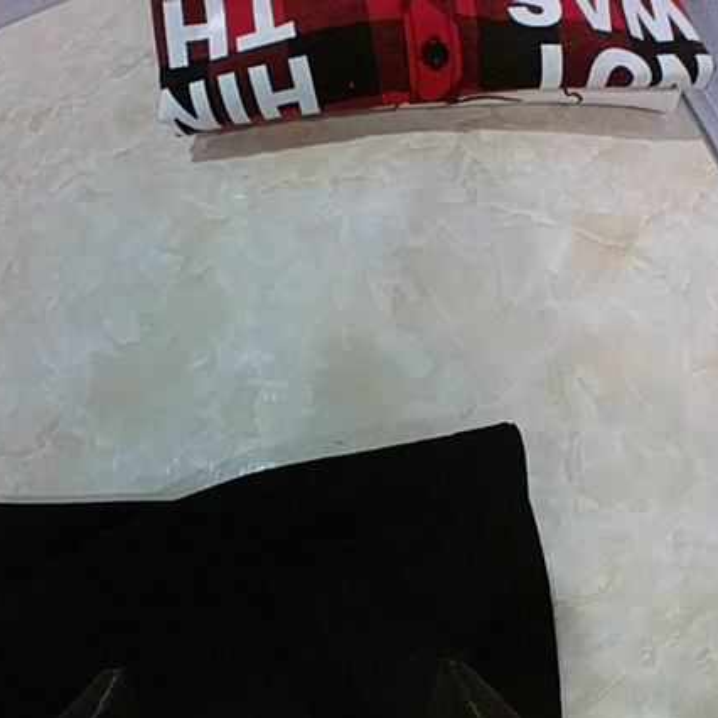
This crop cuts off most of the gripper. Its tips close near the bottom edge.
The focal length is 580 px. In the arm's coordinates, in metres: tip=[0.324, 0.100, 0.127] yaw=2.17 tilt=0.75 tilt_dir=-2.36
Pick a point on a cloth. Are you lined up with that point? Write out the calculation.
Cloth: pixel (238, 59)
Going straight down, the gripper lands at: (335, 634)
Error right in the image ≈ -0.025 m
Error up in the image ≈ 0.238 m
Image right, in the arm's axes = (cos(yaw), sin(yaw)) = (cos(2.17), sin(2.17)) = (-0.564, 0.826)
Image up, in the arm's axes = (-sin(yaw), cos(yaw)) = (-0.826, -0.564)
Move = error right × image right + error up × image up = -0.025 × (-0.564, 0.826) + 0.238 × (-0.826, -0.564) = (-0.182, -0.155) m
Goal = tip + move = (0.324, 0.100) + (-0.182, -0.155) = (0.142, -0.055) m
Length of the move = √((-0.182)² + (-0.155)²) = 0.239 m
Lined up (within 0.02 m)? 0.239 ≥ 0.02, so no
